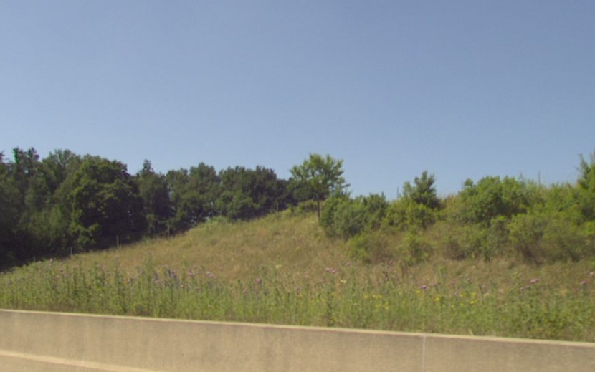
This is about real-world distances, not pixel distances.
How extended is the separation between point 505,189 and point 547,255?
5427mm

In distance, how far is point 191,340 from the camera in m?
7.85

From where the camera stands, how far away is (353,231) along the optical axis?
4414cm

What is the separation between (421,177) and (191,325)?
38.6 metres

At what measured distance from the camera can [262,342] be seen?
7228mm

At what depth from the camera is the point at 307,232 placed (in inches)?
1949

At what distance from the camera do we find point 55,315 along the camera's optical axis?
970 cm

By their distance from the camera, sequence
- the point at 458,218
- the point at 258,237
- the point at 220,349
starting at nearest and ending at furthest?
the point at 220,349
the point at 458,218
the point at 258,237

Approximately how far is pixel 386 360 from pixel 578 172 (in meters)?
36.1

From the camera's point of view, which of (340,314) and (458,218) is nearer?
(340,314)

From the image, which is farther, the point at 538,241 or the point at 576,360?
the point at 538,241

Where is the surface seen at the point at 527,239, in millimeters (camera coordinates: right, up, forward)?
(10944, -2528, 34386)

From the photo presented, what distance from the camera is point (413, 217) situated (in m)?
43.5

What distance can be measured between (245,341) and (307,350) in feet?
2.71

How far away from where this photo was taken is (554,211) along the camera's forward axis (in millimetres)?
37882

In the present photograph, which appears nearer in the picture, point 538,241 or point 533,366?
point 533,366

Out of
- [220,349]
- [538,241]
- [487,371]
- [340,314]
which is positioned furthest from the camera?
[538,241]

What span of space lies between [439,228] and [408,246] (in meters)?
1.94

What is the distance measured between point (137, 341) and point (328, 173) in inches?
1631

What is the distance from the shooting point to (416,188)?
4501 cm

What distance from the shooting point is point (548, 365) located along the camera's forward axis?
211 inches

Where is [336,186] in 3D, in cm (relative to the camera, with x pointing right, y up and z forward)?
(265, -11, 4926)

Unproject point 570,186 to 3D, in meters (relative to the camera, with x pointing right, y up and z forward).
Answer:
(14.36, -0.12, 38.37)
